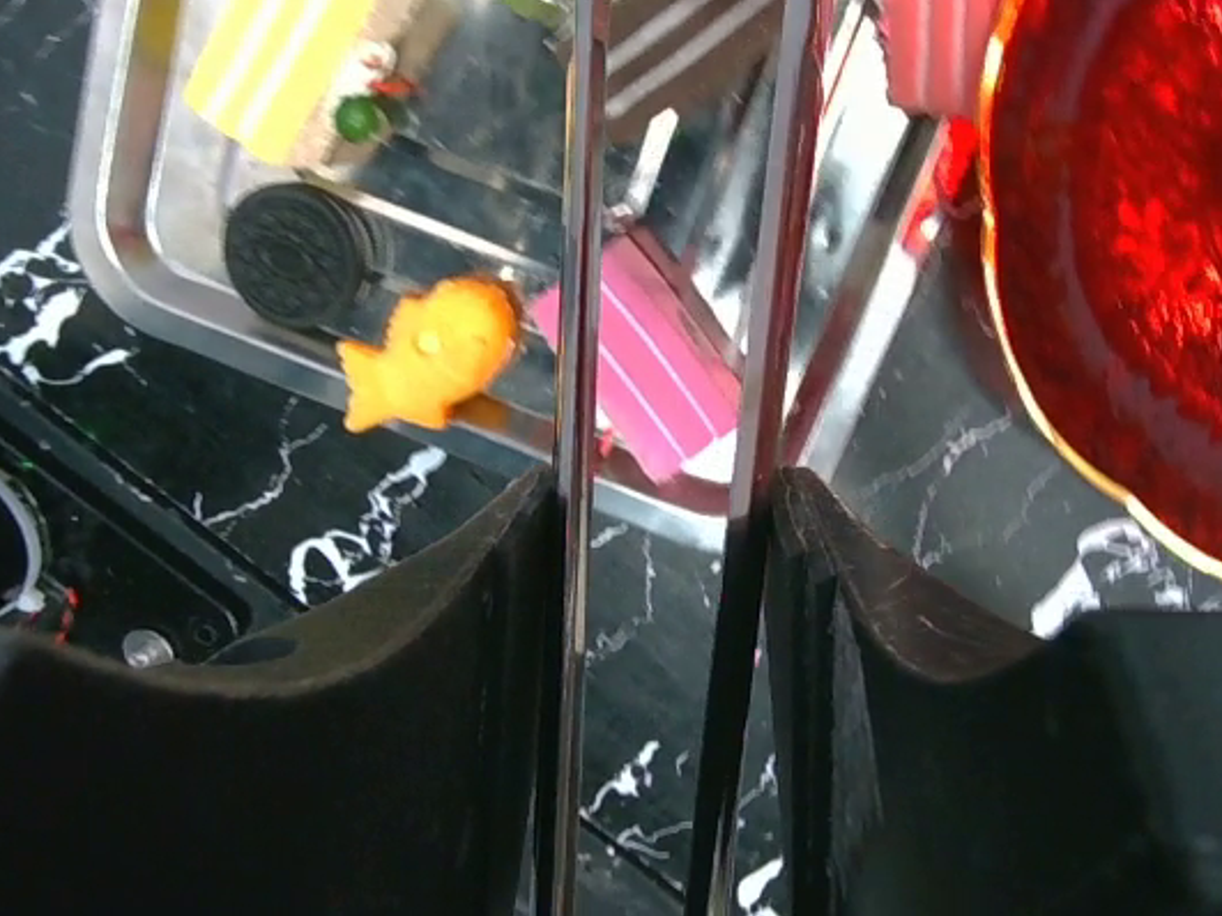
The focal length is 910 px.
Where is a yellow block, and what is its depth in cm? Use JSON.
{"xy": [286, 33], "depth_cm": 24.8}
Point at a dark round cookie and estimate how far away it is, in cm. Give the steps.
Position in the image: (295, 245)
Edges: (229, 222), (362, 289)
Size in the image = √((362 - 229)² + (289 - 222)²) = 149 px
Actual size ≈ 4.6 cm
Distance from the camera = focal length × actual size / size in the image = 910 × 4.6 / 149 = 28.1 cm
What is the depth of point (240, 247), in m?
0.281
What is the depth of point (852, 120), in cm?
26.6
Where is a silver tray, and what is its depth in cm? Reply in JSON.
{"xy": [157, 178], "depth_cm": 29.2}
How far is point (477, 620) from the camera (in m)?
0.086
